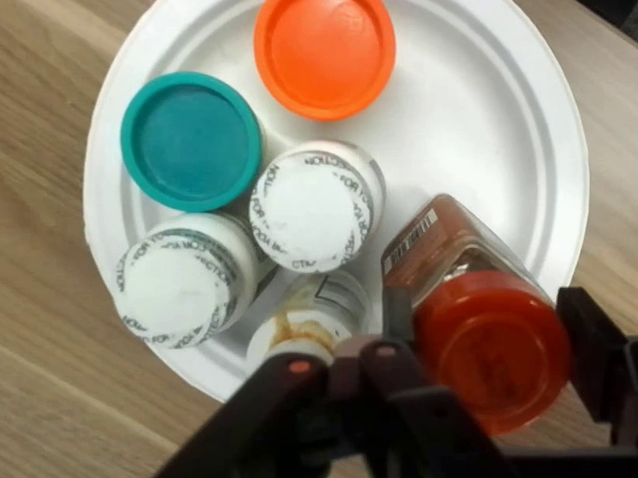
What depth would a depth sensor at the camera report for the orange-lidded tub at column 326, row 44?
A. 3.7 inches B. 7.9 inches C. 2.5 inches D. 5.4 inches
=> B
how far apart the teal-lidded tub at column 191, row 142 and the point at column 492, row 384
A. 1.1 inches B. 2.5 inches C. 5.5 inches D. 12.0 inches
=> C
Need to know if the point at column 492, row 384 is further from the camera than the teal-lidded tub at column 191, row 142.
A. Yes B. No
=> B
How far does the camera sit from the stained white cap at column 313, row 314?
A. 8.0 inches B. 13.3 inches C. 4.8 inches
=> A
From where this photo was taken, how far away is the point at column 527, row 60?
A. 5.9 inches B. 3.9 inches C. 9.0 inches D. 13.7 inches
=> C
Which one is closer to the lens, the point at column 546, row 107 or the point at column 111, row 325, in this image?
A. the point at column 546, row 107 B. the point at column 111, row 325
=> A
